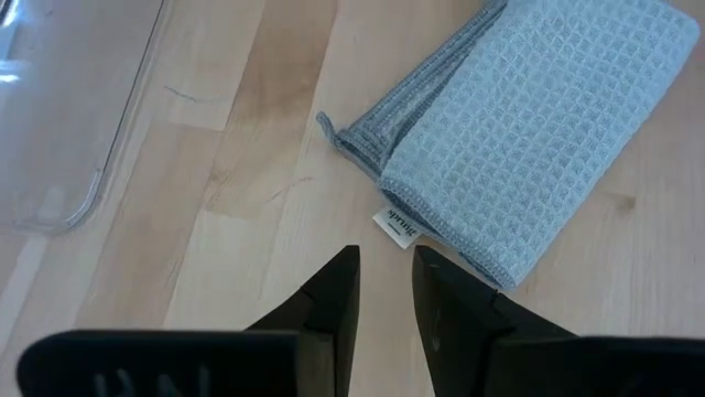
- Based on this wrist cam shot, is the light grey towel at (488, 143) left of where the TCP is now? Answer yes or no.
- no
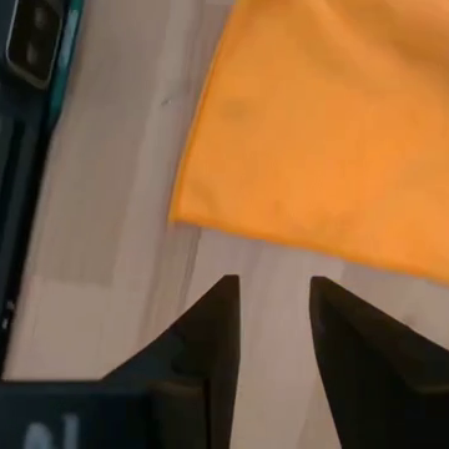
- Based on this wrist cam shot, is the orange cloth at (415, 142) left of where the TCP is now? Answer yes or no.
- no
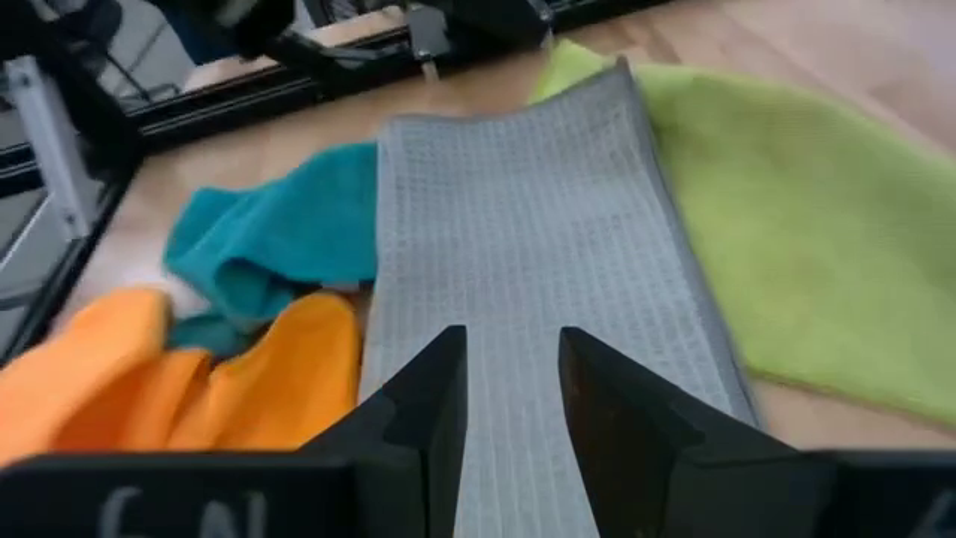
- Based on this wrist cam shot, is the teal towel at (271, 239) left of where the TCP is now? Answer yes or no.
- yes
